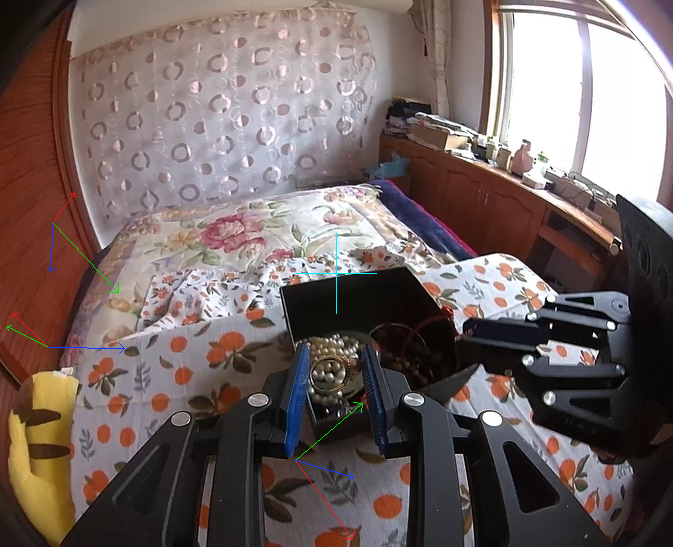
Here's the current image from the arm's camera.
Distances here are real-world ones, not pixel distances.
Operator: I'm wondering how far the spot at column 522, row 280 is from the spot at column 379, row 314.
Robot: roughly 26.7 centimetres
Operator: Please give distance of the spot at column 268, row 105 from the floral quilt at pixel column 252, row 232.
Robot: roughly 121.6 centimetres
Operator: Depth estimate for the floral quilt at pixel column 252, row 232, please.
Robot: roughly 96.0 centimetres
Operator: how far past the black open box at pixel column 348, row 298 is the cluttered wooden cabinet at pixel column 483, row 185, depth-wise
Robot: roughly 98.2 centimetres
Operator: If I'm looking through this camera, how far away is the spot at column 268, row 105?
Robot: roughly 148.2 centimetres
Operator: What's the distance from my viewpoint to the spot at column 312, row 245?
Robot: roughly 88.7 centimetres
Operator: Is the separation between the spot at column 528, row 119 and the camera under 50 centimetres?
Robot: no
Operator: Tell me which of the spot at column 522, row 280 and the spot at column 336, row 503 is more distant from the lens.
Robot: the spot at column 522, row 280
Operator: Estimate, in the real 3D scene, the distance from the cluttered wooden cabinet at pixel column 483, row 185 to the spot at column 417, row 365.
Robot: roughly 143.7 centimetres
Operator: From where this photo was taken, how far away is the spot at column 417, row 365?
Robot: roughly 21.0 centimetres
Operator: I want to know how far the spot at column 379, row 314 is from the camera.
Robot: roughly 26.5 centimetres
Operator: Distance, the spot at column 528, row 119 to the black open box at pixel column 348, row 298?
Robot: roughly 196.8 centimetres
